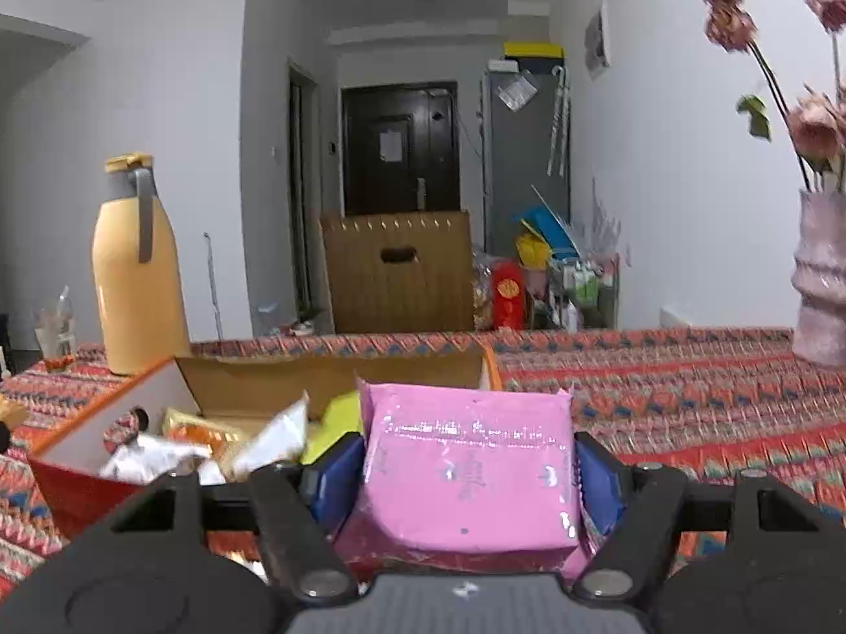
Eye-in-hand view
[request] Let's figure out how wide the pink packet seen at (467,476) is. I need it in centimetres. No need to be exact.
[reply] Around 6 centimetres.
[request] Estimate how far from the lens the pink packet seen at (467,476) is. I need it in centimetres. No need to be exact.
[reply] Around 12 centimetres.
